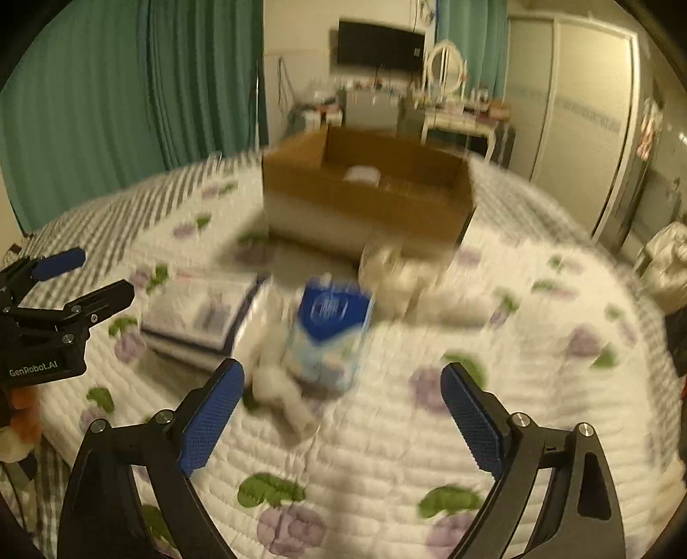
What's the camera depth reading for the flat book-like box at 202,309 in cm? Number only. Answer: 18.0
Give me the range from the camera to the white plush toy at 275,366. I need it in cm. Number only. Answer: 18.3
Looking at this photo, is the surface at 299,253 or the surface at 544,152 farther from where the picture was taken? Answer: surface at 544,152
Find the distance between the surface at 541,171 and the camera. I need it in cm. Number only. Answer: 170.5
distance camera the surface at 231,283
I need it in cm. Number only. Answer: 19.8
